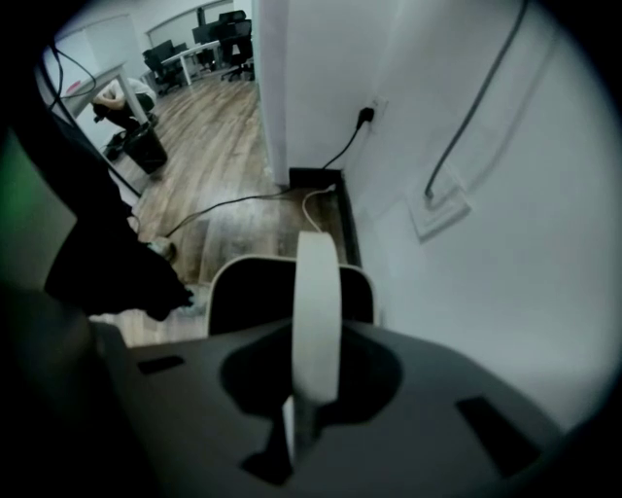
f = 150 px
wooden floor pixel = (209,127)
